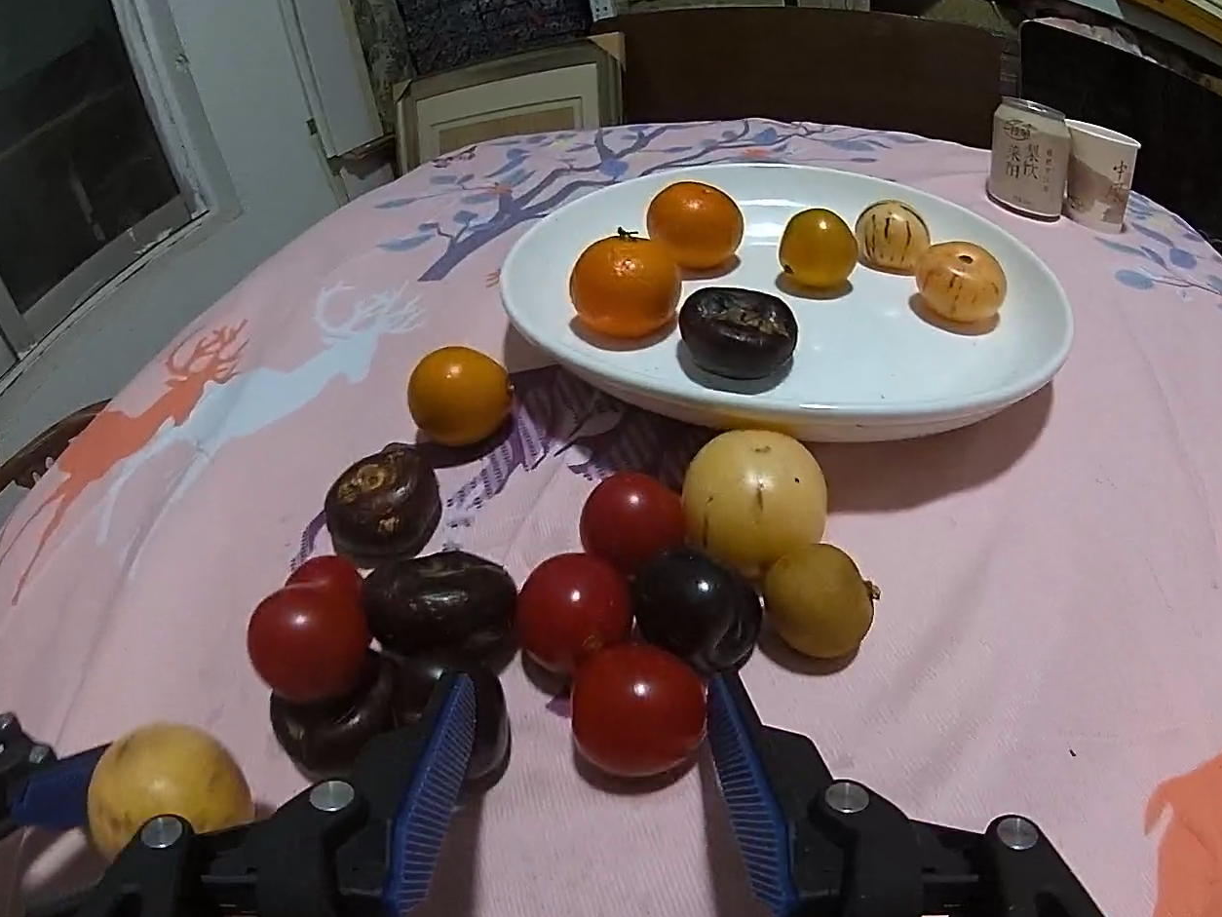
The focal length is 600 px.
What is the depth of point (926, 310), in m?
0.234
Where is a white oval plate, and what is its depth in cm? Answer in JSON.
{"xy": [872, 369], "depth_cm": 21.0}
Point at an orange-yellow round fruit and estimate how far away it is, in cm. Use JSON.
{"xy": [694, 220], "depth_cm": 25.3}
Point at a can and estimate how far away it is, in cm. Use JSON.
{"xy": [1029, 154], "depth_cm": 28.8}
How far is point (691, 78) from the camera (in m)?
1.035
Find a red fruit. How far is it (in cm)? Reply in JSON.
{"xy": [575, 603], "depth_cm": 14.3}
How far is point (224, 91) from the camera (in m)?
0.906
